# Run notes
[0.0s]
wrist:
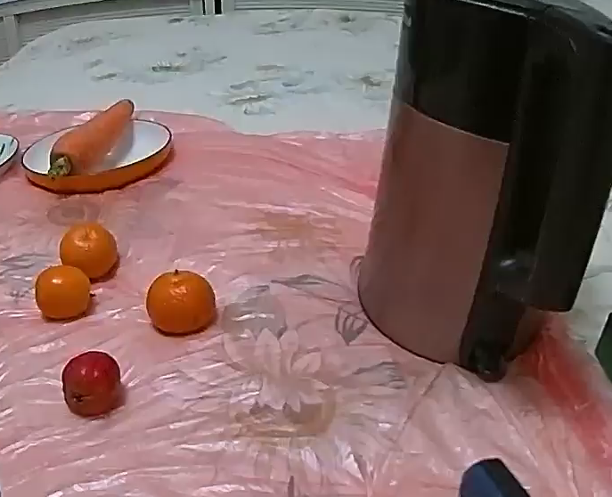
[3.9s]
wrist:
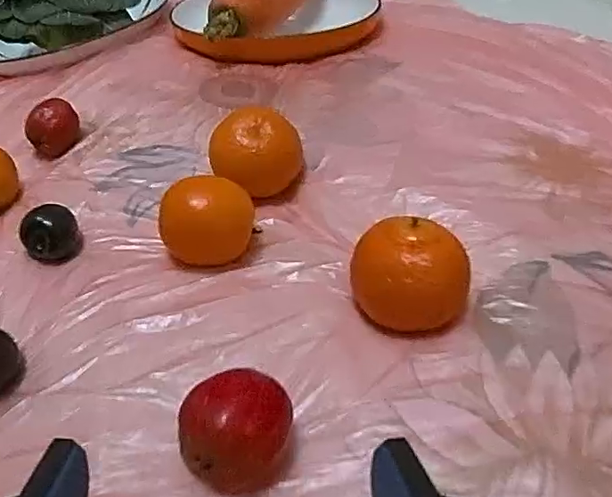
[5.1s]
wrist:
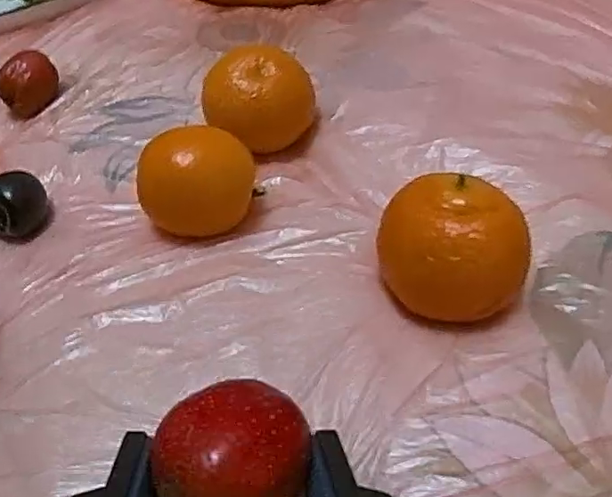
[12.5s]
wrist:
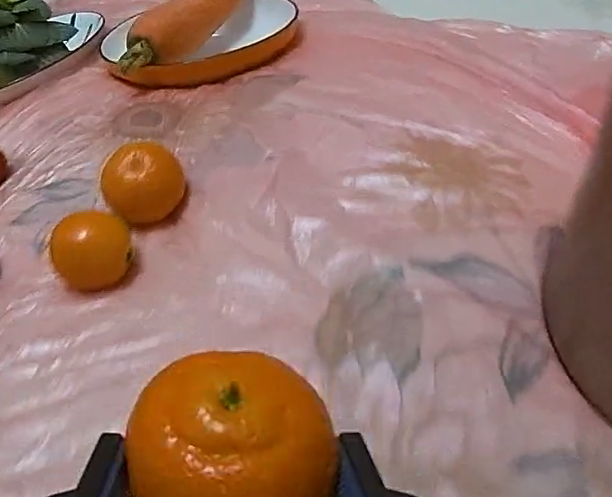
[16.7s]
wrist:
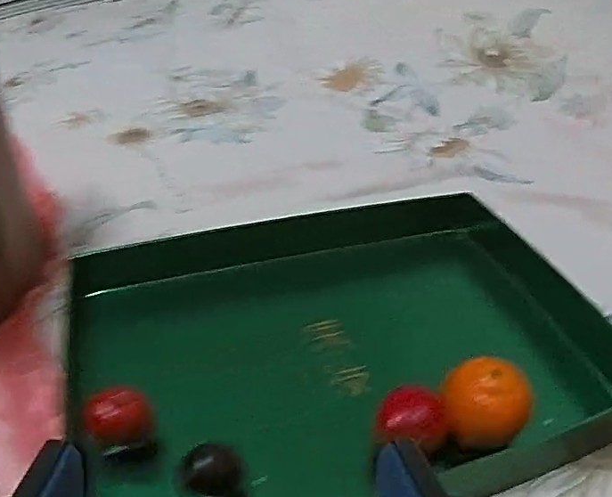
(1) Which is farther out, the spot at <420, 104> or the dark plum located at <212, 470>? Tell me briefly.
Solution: The more distant is the spot at <420, 104>.
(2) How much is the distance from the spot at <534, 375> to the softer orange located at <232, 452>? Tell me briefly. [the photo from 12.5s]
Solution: Somewhere around 6.2in.
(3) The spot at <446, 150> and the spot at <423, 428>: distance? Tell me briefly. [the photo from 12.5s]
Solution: Around 6.7in.
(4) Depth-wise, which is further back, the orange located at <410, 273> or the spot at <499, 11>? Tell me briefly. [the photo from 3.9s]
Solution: I'd go with the spot at <499, 11>.
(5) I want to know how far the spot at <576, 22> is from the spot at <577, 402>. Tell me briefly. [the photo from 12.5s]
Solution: I'd say 15.6in.
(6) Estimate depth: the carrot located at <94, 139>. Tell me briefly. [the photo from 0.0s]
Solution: Its depth is about 21.6in.
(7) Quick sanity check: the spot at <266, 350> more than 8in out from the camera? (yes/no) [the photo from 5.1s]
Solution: no
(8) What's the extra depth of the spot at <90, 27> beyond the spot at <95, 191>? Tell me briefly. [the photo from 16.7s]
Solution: Close to 25.0in.
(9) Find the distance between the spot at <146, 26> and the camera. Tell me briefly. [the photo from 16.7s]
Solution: That's 40.6in.
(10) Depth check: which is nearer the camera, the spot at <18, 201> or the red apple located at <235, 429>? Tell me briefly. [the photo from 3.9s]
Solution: The red apple located at <235, 429>, it seems.
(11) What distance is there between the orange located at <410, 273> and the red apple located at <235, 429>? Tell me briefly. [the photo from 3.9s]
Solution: About 3.2in apart.
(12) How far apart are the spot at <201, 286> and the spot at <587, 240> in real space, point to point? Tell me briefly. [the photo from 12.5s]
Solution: Looks like 6.5in.
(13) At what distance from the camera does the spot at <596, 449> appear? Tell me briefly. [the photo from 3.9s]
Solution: It's 6.2in away.
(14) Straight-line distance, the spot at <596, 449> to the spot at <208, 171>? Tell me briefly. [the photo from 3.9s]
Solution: 8.6in or so.
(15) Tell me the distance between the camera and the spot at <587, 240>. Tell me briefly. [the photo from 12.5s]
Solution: Somewhere near 7.9in.
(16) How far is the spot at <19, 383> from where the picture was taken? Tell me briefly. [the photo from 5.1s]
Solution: 5.5in, roughly.
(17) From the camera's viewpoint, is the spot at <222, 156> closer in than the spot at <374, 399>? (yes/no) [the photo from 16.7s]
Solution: no
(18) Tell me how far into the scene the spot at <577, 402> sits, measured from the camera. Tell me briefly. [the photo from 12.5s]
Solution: About 7.8in from the camera.
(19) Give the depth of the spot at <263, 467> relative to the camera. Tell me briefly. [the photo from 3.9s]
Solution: Depth: 5.7in.
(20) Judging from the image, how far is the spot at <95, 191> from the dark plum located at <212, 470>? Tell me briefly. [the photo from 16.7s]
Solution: Approximately 12.8in.
